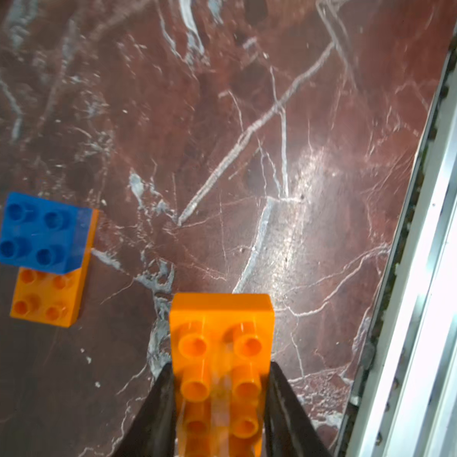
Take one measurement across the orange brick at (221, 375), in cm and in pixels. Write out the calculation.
True span ≈ 2.8 cm
Edge pixels: (174, 375), (267, 375)
Span in the image = 267 − 174 = 93 px
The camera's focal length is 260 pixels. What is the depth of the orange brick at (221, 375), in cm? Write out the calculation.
Distance = focal length × true span / span in the image = 260 × 2.8 / 93 = 7.8 cm
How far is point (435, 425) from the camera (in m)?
0.177
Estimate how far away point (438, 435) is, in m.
0.177
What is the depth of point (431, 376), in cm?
17.7
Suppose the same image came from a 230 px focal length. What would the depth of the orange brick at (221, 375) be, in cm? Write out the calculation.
Distance = focal length × true span / span in the image = 230 × 2.8 / 93 = 6.9 cm
